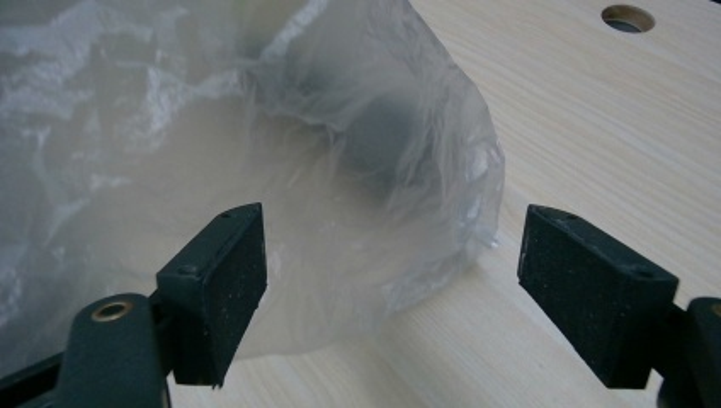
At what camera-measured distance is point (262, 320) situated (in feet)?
0.748

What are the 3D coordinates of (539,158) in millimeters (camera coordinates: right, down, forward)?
(139, -34, 284)

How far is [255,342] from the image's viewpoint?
0.728 feet

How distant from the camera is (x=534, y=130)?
300 mm

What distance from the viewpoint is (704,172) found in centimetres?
27.1

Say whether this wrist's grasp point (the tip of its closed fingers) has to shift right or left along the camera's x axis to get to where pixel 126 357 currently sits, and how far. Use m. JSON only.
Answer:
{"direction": "left", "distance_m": 0.042}

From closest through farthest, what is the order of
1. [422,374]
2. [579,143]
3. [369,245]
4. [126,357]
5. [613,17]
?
[126,357], [422,374], [369,245], [579,143], [613,17]

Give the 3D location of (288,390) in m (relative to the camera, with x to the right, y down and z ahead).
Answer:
(-0.040, 0.105, 0.208)

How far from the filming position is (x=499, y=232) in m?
0.253

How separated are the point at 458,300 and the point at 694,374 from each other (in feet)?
0.574

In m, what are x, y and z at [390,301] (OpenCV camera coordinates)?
(0.019, 0.061, 0.230)

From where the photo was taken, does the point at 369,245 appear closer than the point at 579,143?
Yes

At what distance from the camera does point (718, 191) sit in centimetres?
26.2

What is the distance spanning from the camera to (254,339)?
22.3 cm

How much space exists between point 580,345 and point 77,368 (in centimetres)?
9.1

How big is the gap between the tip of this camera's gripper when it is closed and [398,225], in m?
0.132

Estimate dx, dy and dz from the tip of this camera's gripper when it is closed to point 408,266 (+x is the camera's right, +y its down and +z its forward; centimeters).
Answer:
(2.3, 3.3, 12.5)

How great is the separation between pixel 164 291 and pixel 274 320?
17.3 cm

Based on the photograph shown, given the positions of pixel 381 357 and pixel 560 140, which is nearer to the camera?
pixel 381 357

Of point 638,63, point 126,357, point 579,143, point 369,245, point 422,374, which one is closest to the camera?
point 126,357

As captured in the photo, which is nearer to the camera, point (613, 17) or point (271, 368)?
point (271, 368)

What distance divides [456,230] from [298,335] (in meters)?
0.120

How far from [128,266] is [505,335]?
24.0 cm

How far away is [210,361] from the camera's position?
68 millimetres

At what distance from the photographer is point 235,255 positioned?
7.8 centimetres

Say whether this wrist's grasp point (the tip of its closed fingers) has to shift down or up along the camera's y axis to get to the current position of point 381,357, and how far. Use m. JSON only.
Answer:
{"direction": "down", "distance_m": 0.083}

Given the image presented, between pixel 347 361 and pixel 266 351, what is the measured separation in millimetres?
49
